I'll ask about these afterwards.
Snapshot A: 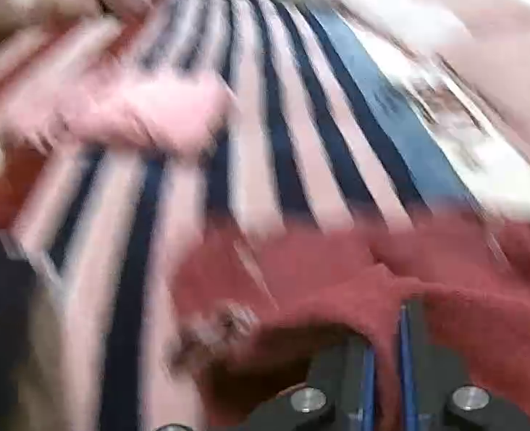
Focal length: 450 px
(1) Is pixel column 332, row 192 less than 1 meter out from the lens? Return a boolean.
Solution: True
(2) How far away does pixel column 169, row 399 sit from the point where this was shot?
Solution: 0.25 meters.
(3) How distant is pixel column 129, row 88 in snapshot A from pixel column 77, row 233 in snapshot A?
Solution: 0.23 meters.
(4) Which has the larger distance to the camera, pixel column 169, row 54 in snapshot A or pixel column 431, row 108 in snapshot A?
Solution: Pixel column 169, row 54 in snapshot A.
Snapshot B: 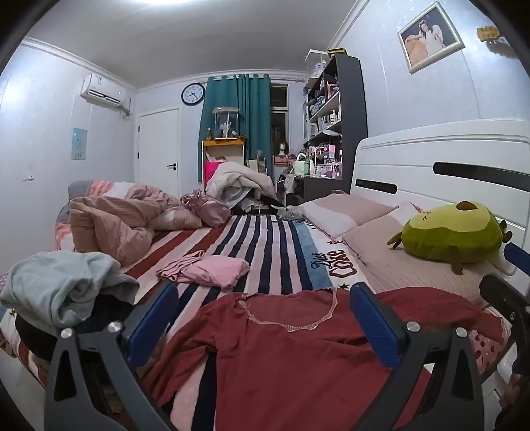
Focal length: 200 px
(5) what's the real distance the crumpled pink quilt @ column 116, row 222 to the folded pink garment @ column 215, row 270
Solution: 0.42 meters.
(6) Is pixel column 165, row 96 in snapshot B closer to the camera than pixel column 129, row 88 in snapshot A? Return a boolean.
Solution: False
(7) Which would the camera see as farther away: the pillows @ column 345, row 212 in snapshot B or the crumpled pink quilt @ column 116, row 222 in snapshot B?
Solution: The pillows.
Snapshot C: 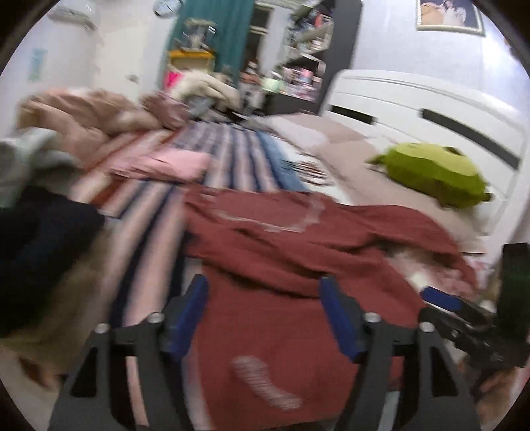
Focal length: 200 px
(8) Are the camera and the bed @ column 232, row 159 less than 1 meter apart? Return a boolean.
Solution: True
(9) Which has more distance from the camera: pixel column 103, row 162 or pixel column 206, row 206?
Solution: Pixel column 103, row 162.
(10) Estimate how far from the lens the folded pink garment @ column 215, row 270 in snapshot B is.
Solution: 0.59 meters.
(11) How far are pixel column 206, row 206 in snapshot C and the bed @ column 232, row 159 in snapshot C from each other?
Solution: 0.35 meters.
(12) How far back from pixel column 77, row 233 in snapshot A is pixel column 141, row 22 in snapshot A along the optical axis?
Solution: 0.57 meters.
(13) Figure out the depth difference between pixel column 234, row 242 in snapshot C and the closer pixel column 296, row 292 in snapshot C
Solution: 0.05 meters.
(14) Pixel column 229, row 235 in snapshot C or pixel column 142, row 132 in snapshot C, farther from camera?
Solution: Pixel column 142, row 132 in snapshot C.
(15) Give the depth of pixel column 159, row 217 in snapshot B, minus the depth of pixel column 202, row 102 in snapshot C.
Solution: -0.51 meters.
